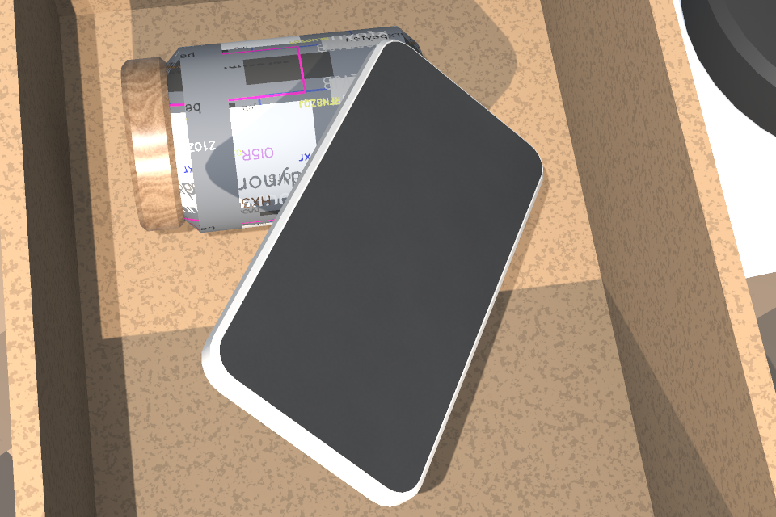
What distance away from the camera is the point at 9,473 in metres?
0.48

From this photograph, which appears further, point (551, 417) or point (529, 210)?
point (551, 417)

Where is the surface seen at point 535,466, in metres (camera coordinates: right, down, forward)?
(0.051, 0.071, 0.493)

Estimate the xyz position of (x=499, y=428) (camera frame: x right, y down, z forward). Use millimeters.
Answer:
(38, 59, 497)

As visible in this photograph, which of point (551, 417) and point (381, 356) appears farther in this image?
point (551, 417)

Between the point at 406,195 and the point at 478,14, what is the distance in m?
0.15

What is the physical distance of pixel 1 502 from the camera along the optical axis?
48.0cm

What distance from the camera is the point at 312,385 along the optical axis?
0.39 m

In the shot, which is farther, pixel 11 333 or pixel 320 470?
pixel 320 470

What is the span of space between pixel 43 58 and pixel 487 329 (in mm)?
179

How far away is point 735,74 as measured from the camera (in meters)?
0.54

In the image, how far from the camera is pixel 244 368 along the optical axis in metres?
0.38

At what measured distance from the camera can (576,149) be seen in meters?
0.54

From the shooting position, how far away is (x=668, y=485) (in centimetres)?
46.8

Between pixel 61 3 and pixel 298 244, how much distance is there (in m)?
0.19

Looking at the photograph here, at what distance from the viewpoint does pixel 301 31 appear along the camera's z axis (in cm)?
55.4

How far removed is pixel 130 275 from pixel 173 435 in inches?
2.39
